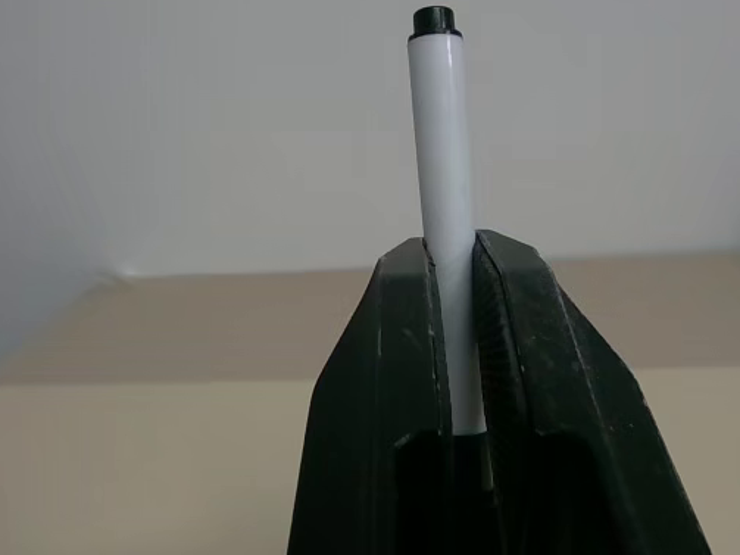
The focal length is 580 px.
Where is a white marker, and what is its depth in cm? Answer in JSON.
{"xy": [436, 46], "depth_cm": 9.3}
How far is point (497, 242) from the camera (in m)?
0.090
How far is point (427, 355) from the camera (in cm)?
6.4
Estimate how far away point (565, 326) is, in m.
0.068
